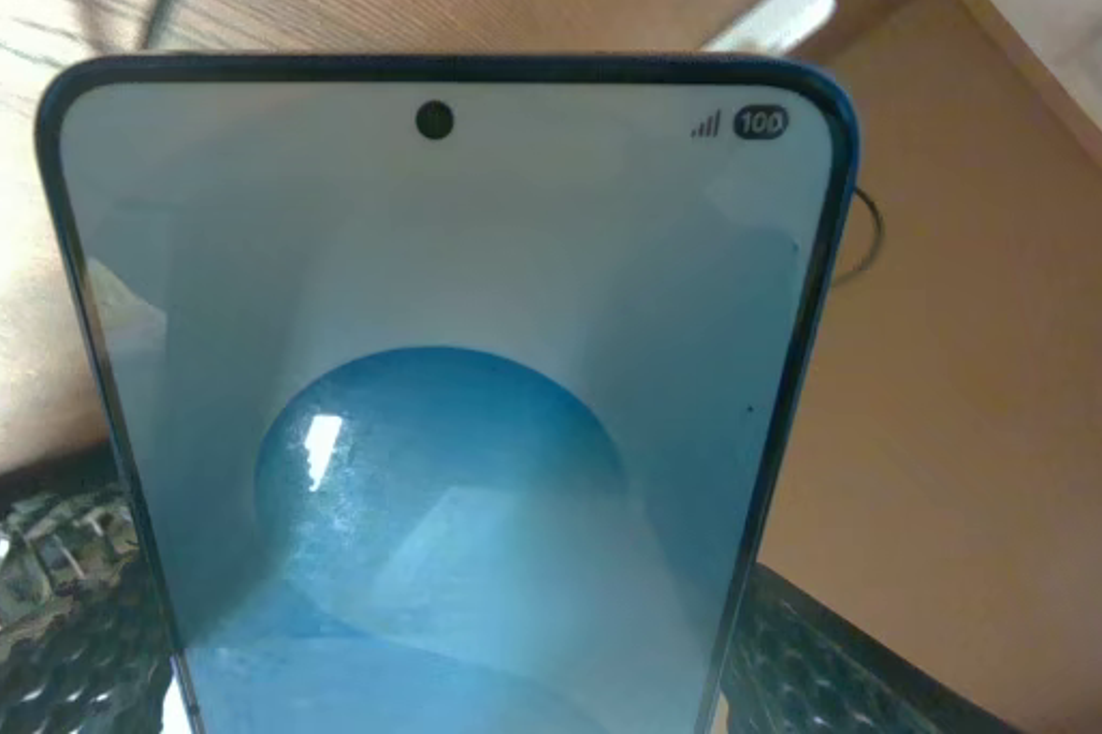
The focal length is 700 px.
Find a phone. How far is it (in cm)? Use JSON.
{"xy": [450, 271], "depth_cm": 7.0}
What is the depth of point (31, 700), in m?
0.063
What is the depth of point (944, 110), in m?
0.761
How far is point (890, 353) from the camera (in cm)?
80.0
